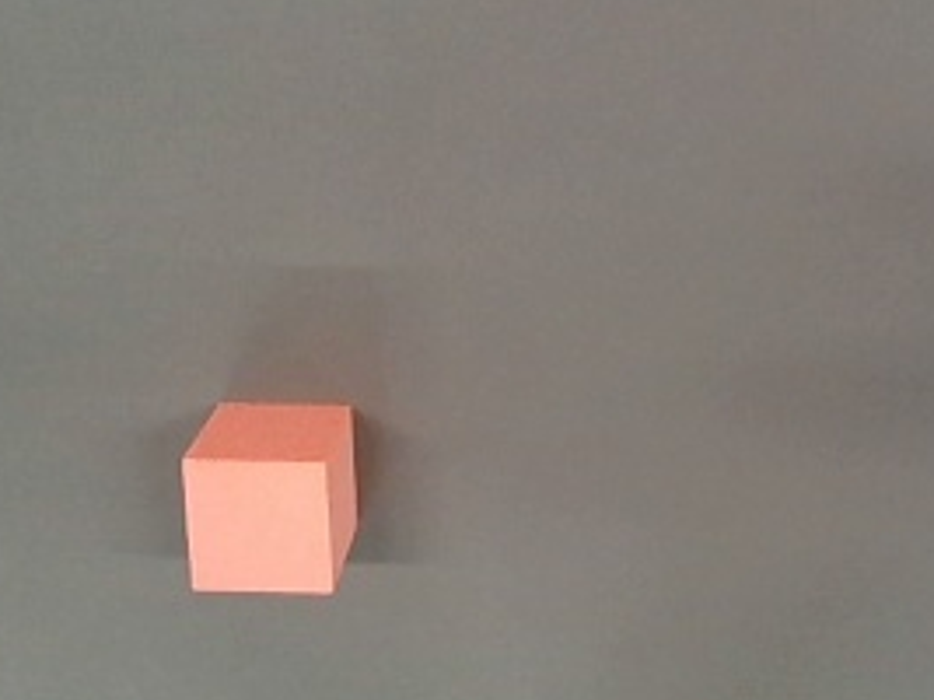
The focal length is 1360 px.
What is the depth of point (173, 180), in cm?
58.0
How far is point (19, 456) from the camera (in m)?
0.621
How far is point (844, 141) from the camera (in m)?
0.582
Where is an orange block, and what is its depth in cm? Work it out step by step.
Position in the image: (264, 463)
Endpoints: (269, 407), (269, 589)
Apparent size = 589 − 407 = 182 px
Real size ≈ 7.9 cm
Distance = focal length × real size / apparent size = 1360 × 7.9 / 182 = 59.0 cm
